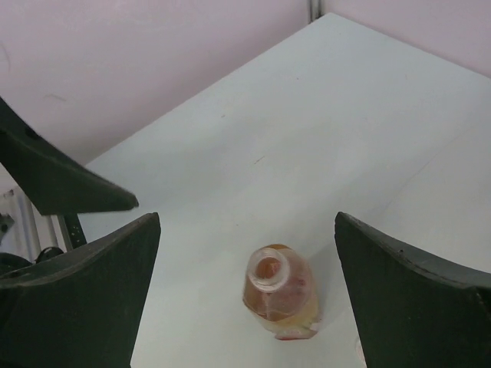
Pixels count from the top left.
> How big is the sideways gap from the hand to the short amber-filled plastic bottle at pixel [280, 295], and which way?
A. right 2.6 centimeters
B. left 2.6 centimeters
A
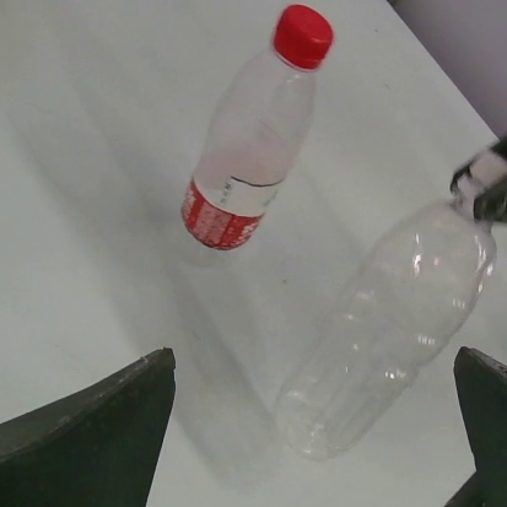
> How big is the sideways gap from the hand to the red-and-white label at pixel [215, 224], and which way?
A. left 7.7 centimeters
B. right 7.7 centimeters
A
